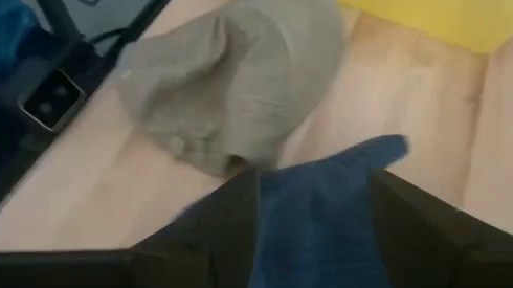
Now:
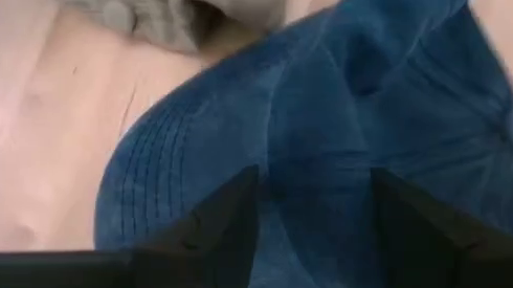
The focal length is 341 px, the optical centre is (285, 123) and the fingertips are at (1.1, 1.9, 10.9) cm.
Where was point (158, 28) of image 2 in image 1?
[199, 157]
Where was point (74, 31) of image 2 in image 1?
[141, 146]
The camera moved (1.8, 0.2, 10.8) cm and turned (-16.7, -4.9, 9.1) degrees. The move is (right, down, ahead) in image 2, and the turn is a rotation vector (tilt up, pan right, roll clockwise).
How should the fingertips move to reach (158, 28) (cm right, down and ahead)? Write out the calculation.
Match in image 1: (199, 157)
Lens distortion: small
With the camera's turn undone = (199, 157) rotated by (16.7, 4.9, -9.1) degrees = (227, 68)
Parallax in x = 227 - 158 = 69 px
Pixels from centre = 227 - 285 = -58 px
Depth = (focal length * move right - pixels from centre * move ahead) / parallax = (341 * 1.8 - (-58) * 10.8) / 69 = (613.8 - (-626.4)) / 69 = 1240.2 / 69 = 18.0 cm
Right of the camera = (x - centre x) * depth / focal length = (158 - 285) * 18.0 / 341 = -6.7 cm
Down from the camera = (y - centre y) * depth / focal length = (28 - 123) * 18.0 / 341 = -5.0 cm
Offset = (right, down, depth) - fingertips = (-6.7, -5.0, 18.0) - (1.1, 1.9, 10.9) = (-7.8, -6.9, 7.1) cm
Would closing now pinch that exact spot? no
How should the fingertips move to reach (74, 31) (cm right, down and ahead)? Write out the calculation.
Match in image 1: (141, 146)
Lens distortion: small
With the camera's turn undone = (141, 146) rotated by (16.7, 4.9, -9.1) degrees = (170, 67)
Parallax in x = 170 - 74 = 96 px
Pixels from centre = 170 - 285 = -115 px
Depth = (focal length * move right - pixels from centre * move ahead) / parallax = (341 * 1.8 - (-115) * 10.8) / 96 = (613.8 - (-1242)) / 96 = 1855.8 / 96 = 19.3 cm
Right of the camera = (x - centre x) * depth / focal length = (74 - 285) * 19.3 / 341 = -11.9 cm
Down from the camera = (y - centre y) * depth / focal length = (31 - 123) * 19.3 / 341 = -5.2 cm
Offset = (right, down, depth) - fingertips = (-11.9, -5.2, 19.3) - (1.1, 1.9, 10.9) = (-13.0, -7.1, 8.4) cm
Would closing now pinch that exact spot? no
